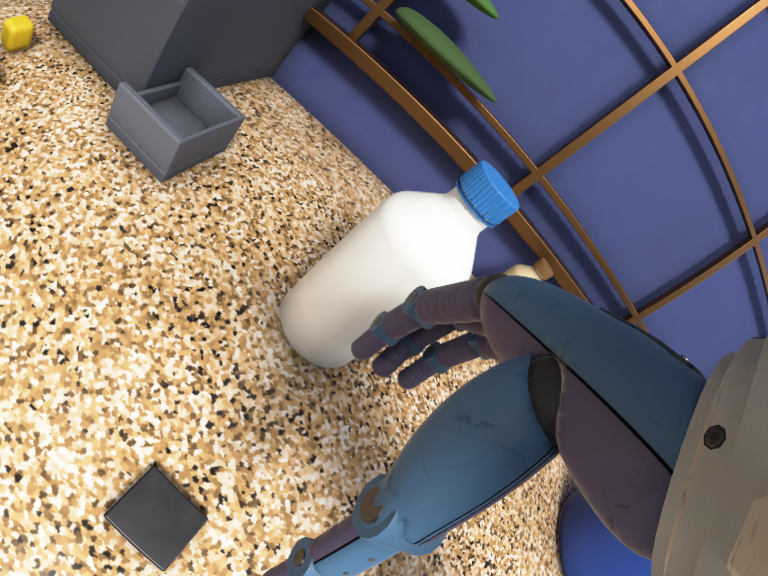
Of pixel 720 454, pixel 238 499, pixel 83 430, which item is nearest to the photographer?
pixel 720 454

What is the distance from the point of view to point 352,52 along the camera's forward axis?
0.483m

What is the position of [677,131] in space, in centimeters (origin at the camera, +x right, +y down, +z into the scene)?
(45.8, -24.4, 44.7)

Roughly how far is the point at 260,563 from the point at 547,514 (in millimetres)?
440

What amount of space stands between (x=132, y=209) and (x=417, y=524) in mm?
331

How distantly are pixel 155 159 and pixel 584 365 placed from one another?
1.222 ft

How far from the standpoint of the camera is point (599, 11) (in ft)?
1.284

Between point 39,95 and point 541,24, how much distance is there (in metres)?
0.631

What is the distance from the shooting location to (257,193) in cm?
41.1

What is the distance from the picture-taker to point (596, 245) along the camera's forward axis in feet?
1.955

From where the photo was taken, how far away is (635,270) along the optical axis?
596 mm

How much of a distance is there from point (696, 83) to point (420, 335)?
59.6 cm

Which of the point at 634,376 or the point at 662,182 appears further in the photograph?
the point at 662,182

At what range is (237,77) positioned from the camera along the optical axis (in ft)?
1.564

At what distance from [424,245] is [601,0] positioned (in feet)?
1.613

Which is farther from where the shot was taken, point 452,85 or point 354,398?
point 452,85

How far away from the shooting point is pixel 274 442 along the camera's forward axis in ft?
0.909

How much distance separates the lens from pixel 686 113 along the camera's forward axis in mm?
426

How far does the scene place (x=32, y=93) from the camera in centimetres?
24.1

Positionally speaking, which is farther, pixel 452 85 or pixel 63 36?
pixel 452 85

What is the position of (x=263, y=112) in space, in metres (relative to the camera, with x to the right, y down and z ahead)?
(-0.175, -0.255, 0.504)

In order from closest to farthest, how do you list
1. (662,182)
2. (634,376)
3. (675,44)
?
(634,376), (675,44), (662,182)

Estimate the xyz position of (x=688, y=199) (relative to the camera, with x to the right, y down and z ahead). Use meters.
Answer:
(0.510, -0.148, 0.496)
